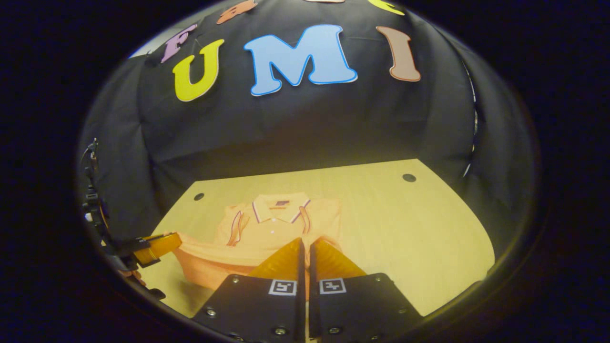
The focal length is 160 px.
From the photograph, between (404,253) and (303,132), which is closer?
(404,253)

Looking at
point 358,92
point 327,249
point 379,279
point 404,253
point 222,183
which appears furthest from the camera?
point 222,183

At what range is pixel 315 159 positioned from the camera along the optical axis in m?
0.563

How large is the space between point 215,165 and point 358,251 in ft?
2.058

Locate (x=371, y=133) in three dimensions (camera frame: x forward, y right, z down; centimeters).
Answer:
(49.0, 23.6, -17.0)

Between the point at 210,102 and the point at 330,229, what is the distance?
613mm

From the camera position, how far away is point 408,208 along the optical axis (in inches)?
13.08

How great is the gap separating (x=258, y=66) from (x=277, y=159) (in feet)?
1.306

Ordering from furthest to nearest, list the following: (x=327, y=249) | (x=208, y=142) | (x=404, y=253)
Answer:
(x=208, y=142) > (x=404, y=253) > (x=327, y=249)

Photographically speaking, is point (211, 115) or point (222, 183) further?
point (222, 183)

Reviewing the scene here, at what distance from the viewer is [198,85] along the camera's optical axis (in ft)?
1.208

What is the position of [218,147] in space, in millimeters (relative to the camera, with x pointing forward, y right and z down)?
(526, -349, -127)

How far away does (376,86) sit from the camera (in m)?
0.377

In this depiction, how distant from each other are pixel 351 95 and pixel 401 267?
0.532 m

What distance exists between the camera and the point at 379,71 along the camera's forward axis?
1.109 ft

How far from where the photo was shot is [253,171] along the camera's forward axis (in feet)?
1.961

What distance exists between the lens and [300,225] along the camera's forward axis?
1.146ft

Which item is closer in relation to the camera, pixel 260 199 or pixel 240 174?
pixel 260 199

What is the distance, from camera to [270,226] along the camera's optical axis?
35.0cm

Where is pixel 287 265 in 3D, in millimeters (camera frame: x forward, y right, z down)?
(93, -13, 74)

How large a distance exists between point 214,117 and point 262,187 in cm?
35.2

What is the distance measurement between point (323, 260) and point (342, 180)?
41.7 cm

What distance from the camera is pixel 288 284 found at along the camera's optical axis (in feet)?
0.211
